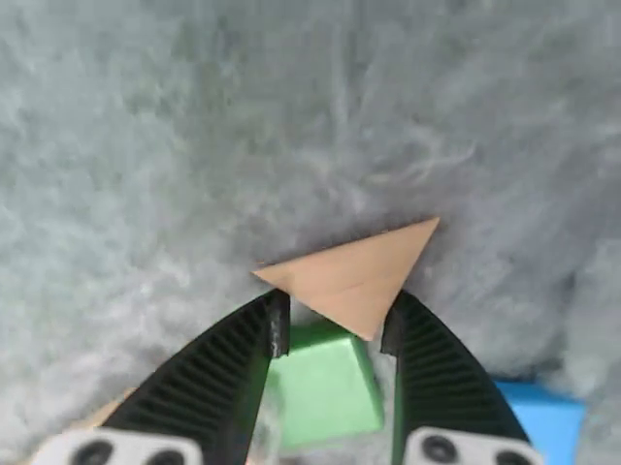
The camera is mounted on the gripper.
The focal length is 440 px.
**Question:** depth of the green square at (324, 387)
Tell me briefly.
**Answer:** The green square at (324, 387) sits about 12.9 centimeters away.

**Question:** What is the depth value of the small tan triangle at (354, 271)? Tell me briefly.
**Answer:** I'd say 11.0 centimeters.

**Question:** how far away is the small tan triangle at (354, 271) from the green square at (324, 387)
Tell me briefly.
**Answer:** It comes to 4.1 centimeters.

